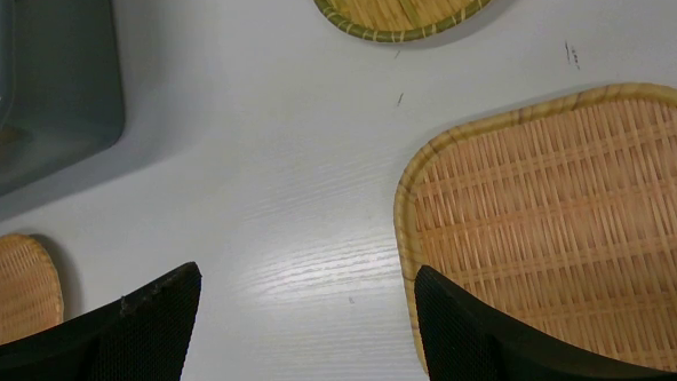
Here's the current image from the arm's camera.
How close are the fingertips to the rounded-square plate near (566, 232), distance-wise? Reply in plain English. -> 21 cm, roughly.
